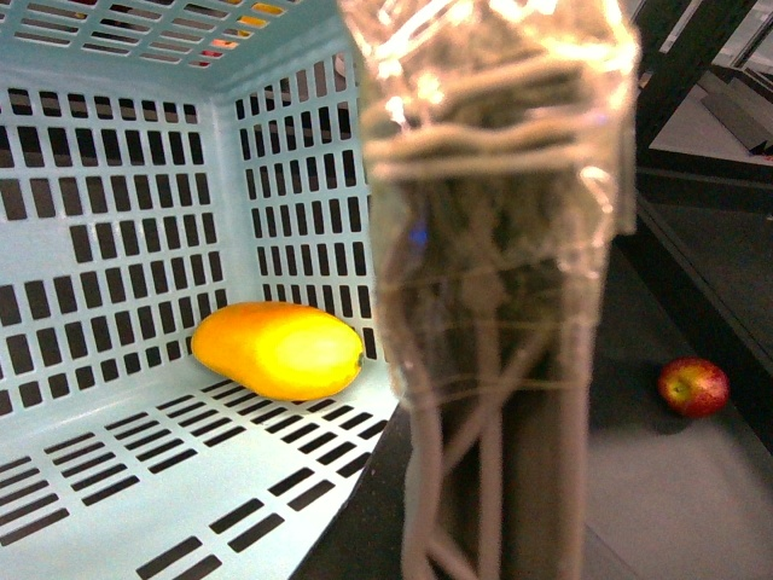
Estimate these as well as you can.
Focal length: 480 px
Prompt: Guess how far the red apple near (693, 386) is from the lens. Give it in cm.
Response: 65.2 cm

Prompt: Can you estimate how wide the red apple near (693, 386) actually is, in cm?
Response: 9.0 cm

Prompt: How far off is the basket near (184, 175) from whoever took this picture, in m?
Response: 0.324 m

